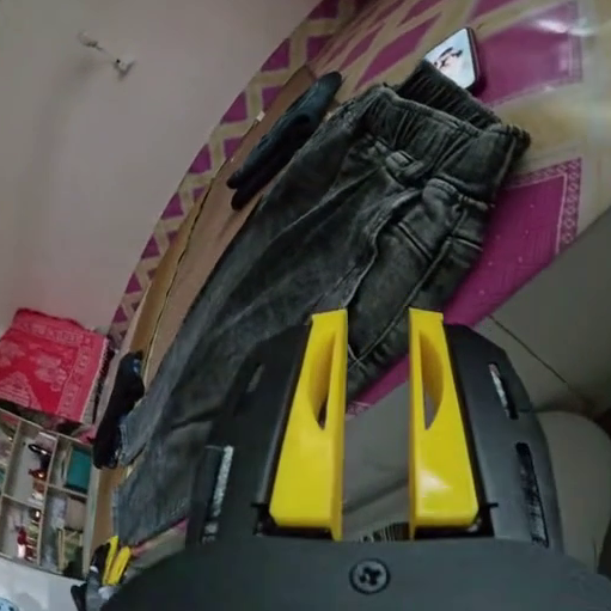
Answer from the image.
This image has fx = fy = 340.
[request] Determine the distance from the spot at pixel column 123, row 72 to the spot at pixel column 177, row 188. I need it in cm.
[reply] 96.1
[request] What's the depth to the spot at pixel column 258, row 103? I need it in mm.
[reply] 2107
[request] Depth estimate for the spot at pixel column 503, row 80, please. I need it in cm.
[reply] 27.0
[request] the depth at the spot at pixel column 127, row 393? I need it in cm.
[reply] 115.2
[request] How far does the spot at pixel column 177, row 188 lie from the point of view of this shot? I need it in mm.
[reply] 2493
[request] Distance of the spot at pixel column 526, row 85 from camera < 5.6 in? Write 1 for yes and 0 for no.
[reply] 0
